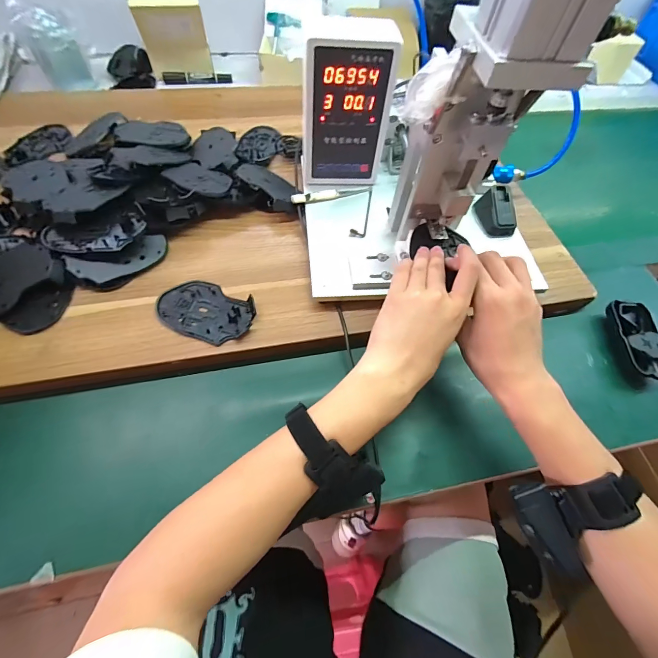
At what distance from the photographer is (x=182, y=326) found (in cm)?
39.9

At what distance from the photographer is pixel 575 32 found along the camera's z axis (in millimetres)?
218

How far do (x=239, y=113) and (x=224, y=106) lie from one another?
0.03 metres

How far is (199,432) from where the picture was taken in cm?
36.5

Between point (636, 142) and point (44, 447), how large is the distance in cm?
137.8

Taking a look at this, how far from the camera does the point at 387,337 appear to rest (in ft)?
1.03

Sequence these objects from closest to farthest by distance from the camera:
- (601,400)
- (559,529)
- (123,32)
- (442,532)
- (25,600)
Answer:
1. (559,529)
2. (601,400)
3. (442,532)
4. (123,32)
5. (25,600)

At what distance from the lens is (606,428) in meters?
0.42

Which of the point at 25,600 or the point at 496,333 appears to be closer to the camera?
the point at 496,333

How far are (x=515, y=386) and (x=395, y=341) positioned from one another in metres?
0.12

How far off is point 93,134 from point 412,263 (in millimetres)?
565

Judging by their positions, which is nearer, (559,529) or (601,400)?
(559,529)

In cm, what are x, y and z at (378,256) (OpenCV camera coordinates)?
(6.2, -9.1, 43.1)

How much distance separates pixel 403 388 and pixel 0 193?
1.916ft

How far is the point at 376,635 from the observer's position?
493 mm

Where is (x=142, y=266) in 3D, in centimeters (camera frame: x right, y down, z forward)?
(-23.7, -7.9, 43.5)

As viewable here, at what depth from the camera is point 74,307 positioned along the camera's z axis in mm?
405

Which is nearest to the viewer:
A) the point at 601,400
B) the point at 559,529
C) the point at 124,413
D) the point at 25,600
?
the point at 559,529

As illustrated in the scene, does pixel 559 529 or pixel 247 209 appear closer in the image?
pixel 559 529

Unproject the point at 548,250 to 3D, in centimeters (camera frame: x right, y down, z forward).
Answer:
(32.6, -11.7, 50.9)

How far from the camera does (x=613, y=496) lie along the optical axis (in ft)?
0.91

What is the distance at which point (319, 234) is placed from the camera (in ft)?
1.51

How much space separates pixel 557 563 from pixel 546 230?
44.0 cm
